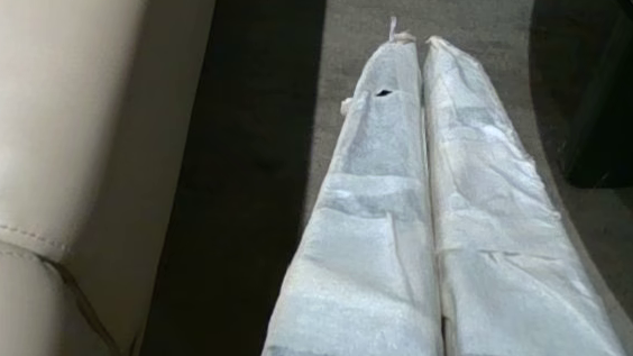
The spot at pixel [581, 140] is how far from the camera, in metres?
Roughly 0.750 metres.
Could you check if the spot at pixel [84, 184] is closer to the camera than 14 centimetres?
No.
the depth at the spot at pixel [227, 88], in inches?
Roughly 34.3 inches.
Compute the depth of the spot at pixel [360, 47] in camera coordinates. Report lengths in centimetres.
Roughly 91.6 centimetres.
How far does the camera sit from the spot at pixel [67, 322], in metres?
Roughly 0.339 metres.
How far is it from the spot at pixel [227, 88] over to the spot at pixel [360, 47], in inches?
Roughly 7.0 inches.
